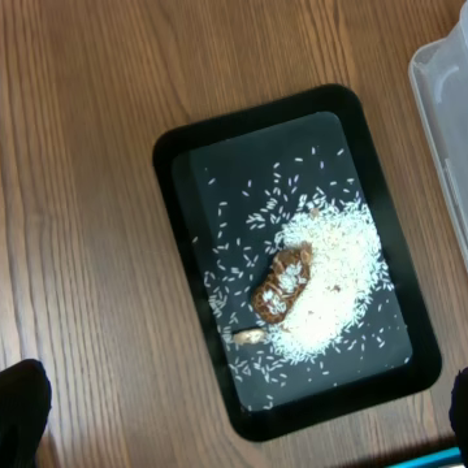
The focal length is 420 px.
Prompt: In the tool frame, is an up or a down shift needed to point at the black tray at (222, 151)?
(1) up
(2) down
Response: (2) down

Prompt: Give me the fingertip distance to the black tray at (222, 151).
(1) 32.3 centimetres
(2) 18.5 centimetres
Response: (1) 32.3 centimetres

